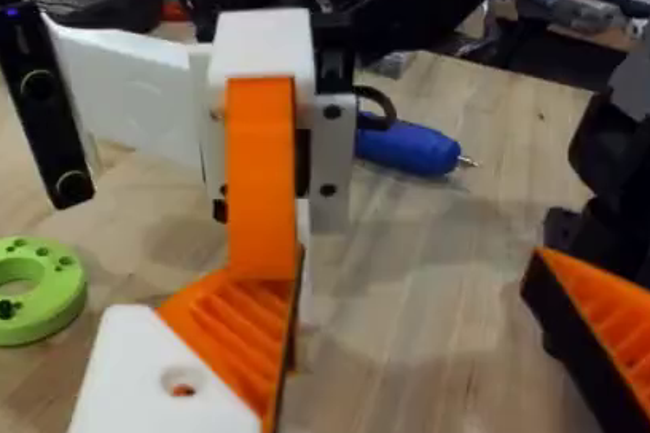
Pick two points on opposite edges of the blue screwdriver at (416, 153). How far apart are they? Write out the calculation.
True size: about 4.7 cm
Endpoints: (410, 174), (424, 127)
Apparent size = sqrt((424 - 410)^2 + (174 - 127)^2) = 49 px
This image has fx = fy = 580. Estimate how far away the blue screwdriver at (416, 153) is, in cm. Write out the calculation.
Distance from the camera = focal length * true size / apparent size = 580 * 4.7 / 49 = 55.6 cm
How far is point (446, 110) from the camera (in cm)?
72.1
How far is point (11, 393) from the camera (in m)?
0.328
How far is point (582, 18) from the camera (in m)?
1.396
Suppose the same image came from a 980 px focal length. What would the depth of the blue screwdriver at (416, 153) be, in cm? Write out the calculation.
Distance from the camera = focal length * true size / apparent size = 980 * 4.7 / 49 = 94.0 cm
